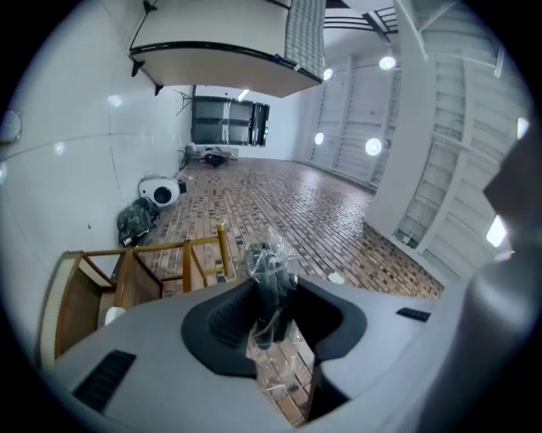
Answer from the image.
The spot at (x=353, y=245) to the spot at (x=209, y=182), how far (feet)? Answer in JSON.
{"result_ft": 7.3}
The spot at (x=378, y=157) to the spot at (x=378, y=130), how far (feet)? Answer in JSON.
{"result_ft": 3.3}
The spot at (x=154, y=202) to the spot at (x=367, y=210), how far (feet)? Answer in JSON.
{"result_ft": 9.4}
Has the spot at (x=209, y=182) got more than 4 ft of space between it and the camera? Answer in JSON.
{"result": true}
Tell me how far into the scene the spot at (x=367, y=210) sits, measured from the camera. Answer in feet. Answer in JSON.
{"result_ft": 6.2}
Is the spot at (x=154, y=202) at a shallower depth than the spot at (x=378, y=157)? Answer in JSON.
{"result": true}
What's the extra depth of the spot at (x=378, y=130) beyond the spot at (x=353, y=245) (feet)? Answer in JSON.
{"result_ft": 6.9}
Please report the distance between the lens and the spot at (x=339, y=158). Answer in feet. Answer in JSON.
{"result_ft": 16.4}
